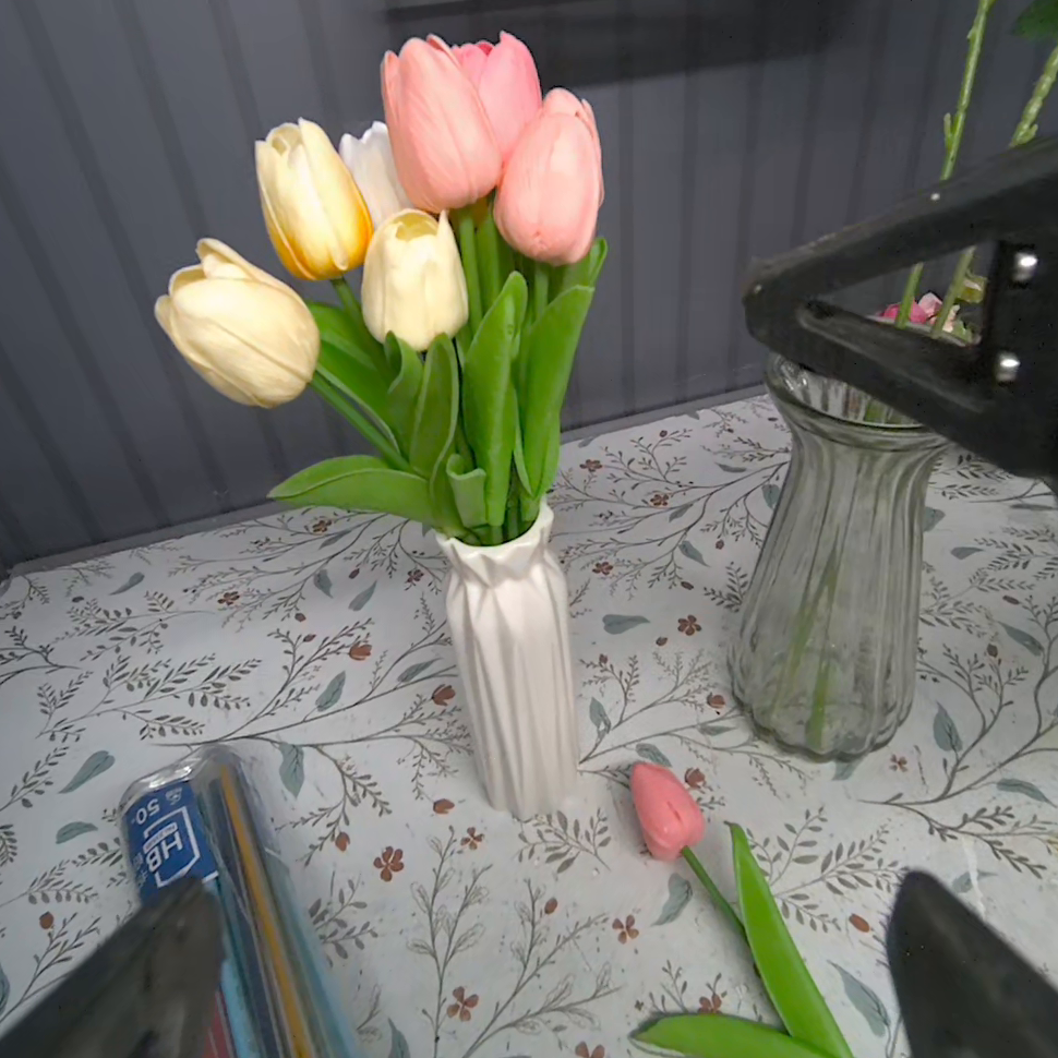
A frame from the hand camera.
(1) How much is the width of the pink tulip seen at [550, 196]?
A: 0.069 m
B: 0.046 m
C: 0.030 m
Solution: C
(2) Tell me the distance between the camera and the coral-pink tulip seen at [673, 824].
A: 0.365 m
B: 0.784 m
Solution: A
(3) Q: distance between the coral-pink tulip seen at [673, 824] and the white vase seen at [506, 591]?
A: 0.080 m
B: 0.023 m
C: 0.149 m
D: 0.043 m
Solution: C
(4) The white vase seen at [506, 591] — depth?
A: 0.206 m
B: 0.735 m
C: 0.315 m
D: 0.481 m
Solution: C
